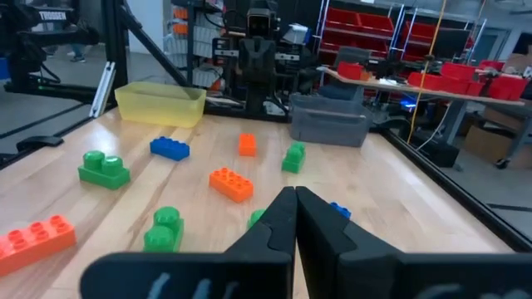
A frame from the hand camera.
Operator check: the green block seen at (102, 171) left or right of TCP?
left

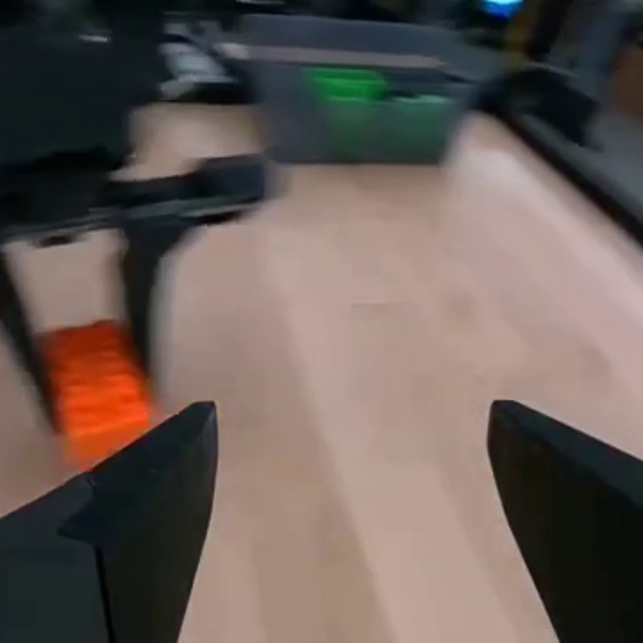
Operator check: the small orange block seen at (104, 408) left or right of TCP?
left

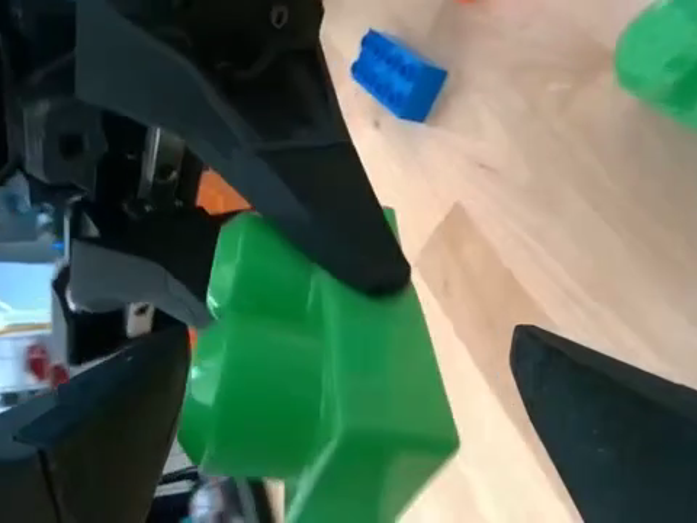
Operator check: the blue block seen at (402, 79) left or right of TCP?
right

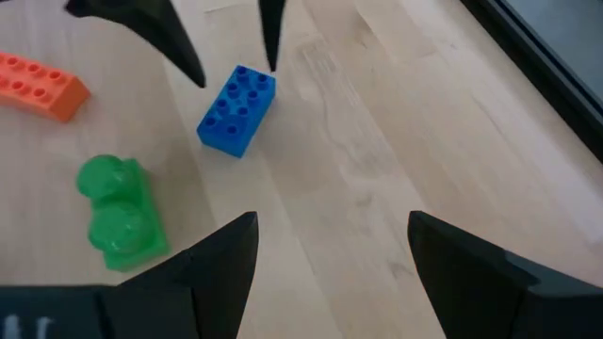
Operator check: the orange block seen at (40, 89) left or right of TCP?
left

